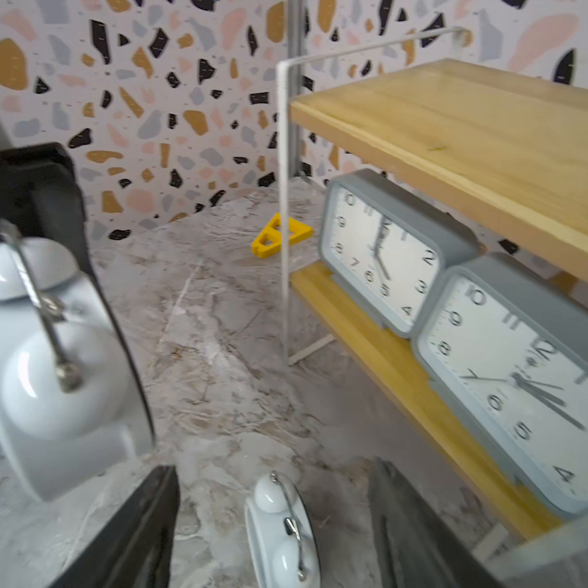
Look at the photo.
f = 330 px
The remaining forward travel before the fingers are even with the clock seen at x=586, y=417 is 7.8cm.
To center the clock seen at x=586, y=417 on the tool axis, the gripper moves 17.8cm to the right and 5.7cm down.
